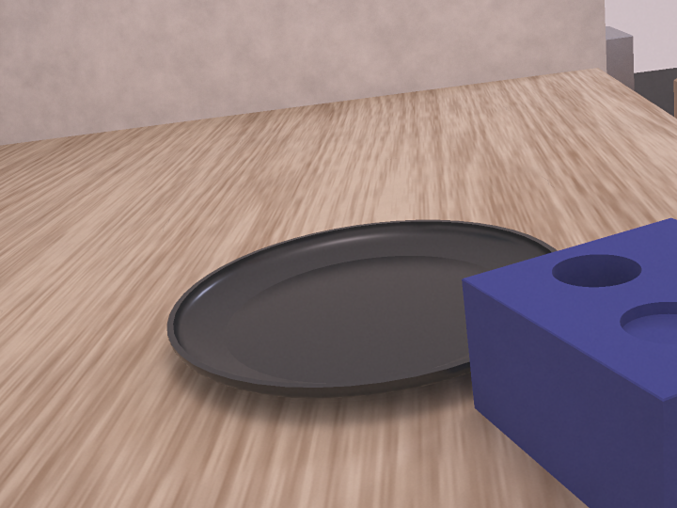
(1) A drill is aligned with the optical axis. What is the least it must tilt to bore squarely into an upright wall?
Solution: around 20 deg
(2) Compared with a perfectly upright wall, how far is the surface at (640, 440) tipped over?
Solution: around 0 deg
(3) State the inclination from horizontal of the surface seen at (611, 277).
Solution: around 90 deg
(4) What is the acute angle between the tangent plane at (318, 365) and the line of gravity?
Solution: around 90 deg
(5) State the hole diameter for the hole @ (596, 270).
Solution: around 4 cm
